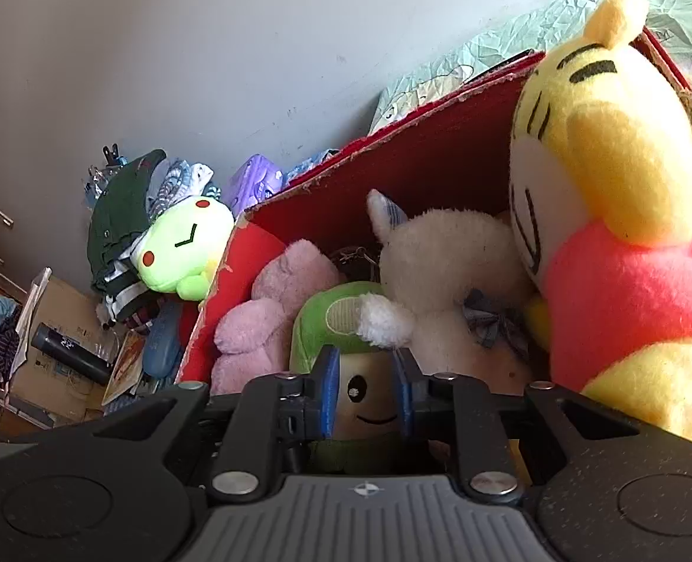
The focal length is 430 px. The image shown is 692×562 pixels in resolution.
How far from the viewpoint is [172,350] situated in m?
0.63

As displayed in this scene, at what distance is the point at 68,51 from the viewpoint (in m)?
0.66

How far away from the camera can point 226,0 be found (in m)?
0.55

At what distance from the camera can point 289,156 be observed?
31.58 inches

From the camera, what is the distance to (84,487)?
52 millimetres

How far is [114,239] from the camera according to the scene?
65.6 cm

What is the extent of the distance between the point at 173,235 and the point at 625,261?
0.49 metres

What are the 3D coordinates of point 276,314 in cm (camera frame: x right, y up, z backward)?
(-4.1, -2.0, -26.0)

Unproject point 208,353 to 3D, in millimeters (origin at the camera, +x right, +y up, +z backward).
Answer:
(-90, -48, -276)

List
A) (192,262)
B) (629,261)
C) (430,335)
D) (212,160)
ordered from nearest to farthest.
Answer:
(629,261) → (430,335) → (192,262) → (212,160)

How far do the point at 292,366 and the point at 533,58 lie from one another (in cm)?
20.7

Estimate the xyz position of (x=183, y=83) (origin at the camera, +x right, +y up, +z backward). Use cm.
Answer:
(-29.6, 34.8, -69.9)

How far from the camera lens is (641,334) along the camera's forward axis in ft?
0.29

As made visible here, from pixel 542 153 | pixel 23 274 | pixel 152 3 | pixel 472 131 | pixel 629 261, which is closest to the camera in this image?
pixel 629 261

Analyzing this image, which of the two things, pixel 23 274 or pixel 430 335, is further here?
pixel 23 274

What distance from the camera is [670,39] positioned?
0.27 metres

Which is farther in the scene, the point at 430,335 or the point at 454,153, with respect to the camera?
the point at 454,153

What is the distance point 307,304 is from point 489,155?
13.1 centimetres

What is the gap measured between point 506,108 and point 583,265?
0.12 m

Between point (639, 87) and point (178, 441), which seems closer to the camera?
point (178, 441)

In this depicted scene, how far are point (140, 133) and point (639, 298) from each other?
948 mm

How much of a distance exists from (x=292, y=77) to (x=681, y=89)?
24.93 inches

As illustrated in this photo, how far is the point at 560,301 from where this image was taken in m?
0.13
